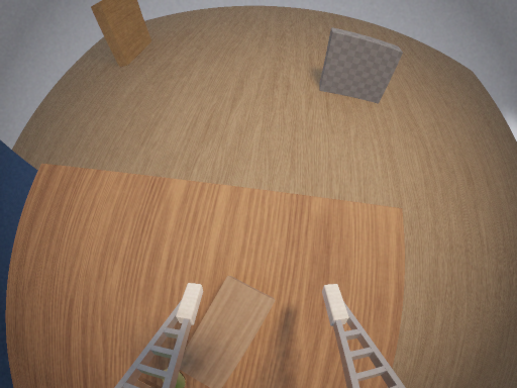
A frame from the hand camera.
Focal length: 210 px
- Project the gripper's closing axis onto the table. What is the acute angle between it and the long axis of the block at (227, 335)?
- 63°
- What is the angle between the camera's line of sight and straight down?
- 24°
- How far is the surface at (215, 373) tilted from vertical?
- 90°
